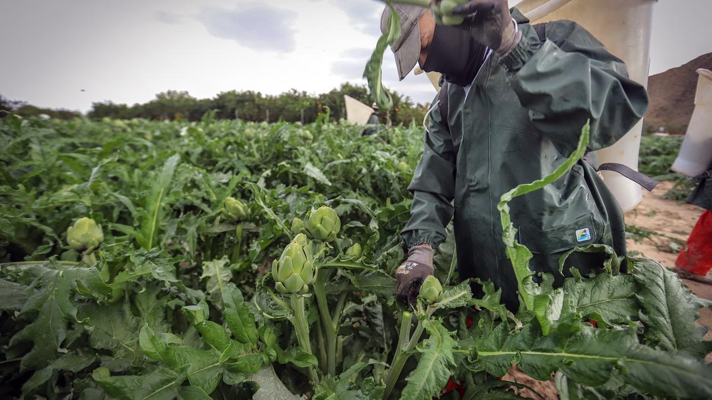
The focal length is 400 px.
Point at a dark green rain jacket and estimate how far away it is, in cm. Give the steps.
Position in the image: (526, 152)
Edges: (462, 278), (590, 34)
Apparent size = √((590 − 462)² + (278 − 34)²) = 276 px
Physical size ≈ 68.9 cm
Depth = focal length × physical size ÷ apparent size = 400 × 68.9 ÷ 276 = 99.9 cm
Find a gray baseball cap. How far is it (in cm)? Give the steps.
Position in the image: (406, 37)
Edges: (402, 80), (403, 4)
Apparent size = √((403 − 402)² + (80 − 4)²) = 76 px
Physical size ≈ 18.7 cm
Depth = focal length × physical size ÷ apparent size = 400 × 18.7 ÷ 76 = 98.4 cm
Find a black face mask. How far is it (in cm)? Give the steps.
Position in the image: (454, 55)
Edges: (433, 36), (476, 74)
Apparent size = √((476 − 433)² + (74 − 36)²) = 57 px
Physical size ≈ 14.6 cm
Depth = focal length × physical size ÷ apparent size = 400 × 14.6 ÷ 57 = 102.5 cm
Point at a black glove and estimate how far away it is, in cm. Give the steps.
Position in the image: (413, 272)
Edges: (401, 300), (426, 244)
Apparent size = √((426 − 401)² + (300 − 244)²) = 61 px
Physical size ≈ 14.9 cm
Depth = focal length × physical size ÷ apparent size = 400 × 14.9 ÷ 61 = 97.7 cm
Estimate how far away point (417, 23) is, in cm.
97.6
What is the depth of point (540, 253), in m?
1.028
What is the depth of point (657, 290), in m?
0.822
